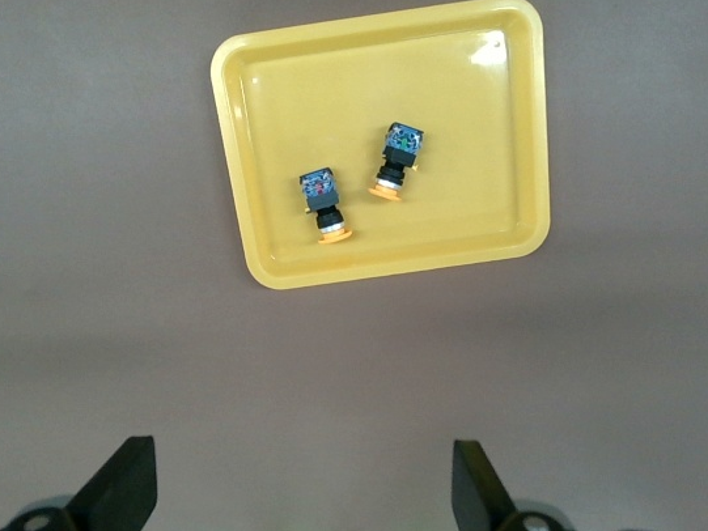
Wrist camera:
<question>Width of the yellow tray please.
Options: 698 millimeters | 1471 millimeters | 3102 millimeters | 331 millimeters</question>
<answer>331 millimeters</answer>
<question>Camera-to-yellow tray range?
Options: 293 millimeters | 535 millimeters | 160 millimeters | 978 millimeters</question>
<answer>535 millimeters</answer>
